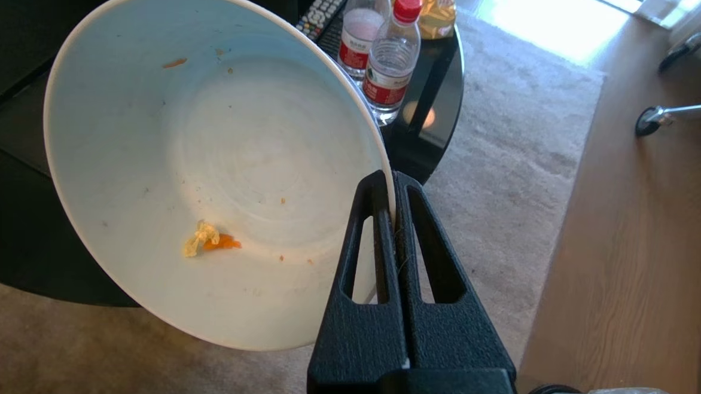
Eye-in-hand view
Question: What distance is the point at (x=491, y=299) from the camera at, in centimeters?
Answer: 95.7

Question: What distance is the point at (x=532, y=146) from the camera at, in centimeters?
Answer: 116.6

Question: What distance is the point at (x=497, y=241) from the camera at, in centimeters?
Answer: 102.3

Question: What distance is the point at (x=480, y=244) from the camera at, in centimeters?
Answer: 101.6

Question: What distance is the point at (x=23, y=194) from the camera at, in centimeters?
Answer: 51.1

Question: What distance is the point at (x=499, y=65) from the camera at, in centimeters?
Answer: 130.8

